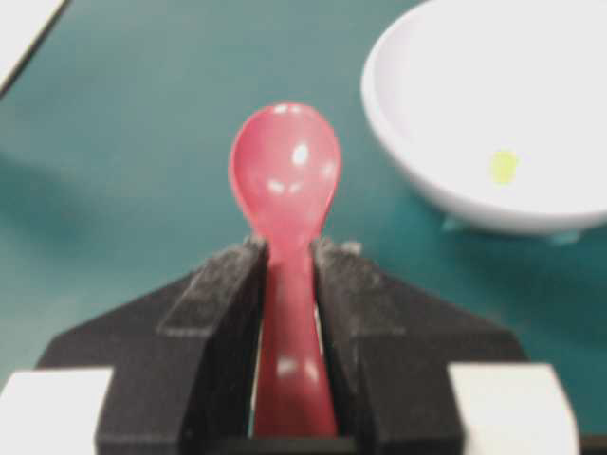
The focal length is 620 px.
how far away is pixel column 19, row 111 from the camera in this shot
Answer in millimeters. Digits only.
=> 402
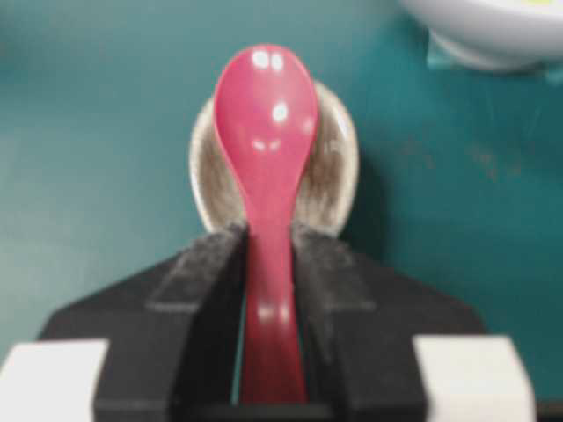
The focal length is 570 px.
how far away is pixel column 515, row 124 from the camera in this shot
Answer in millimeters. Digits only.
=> 257
